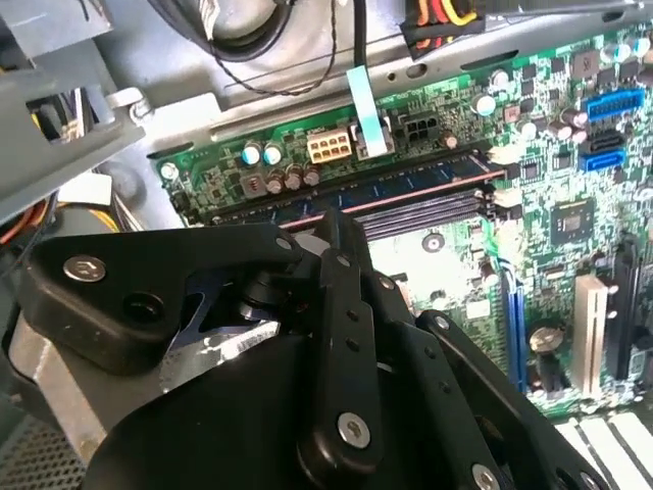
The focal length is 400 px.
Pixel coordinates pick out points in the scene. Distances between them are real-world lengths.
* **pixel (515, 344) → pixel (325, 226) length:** 0.157 meters
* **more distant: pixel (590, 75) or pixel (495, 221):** Pixel (495, 221)
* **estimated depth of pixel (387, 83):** 0.184 meters
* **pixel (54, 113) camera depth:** 0.165 meters
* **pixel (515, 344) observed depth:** 0.236 meters
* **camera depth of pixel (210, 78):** 0.187 meters
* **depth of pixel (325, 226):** 0.146 meters
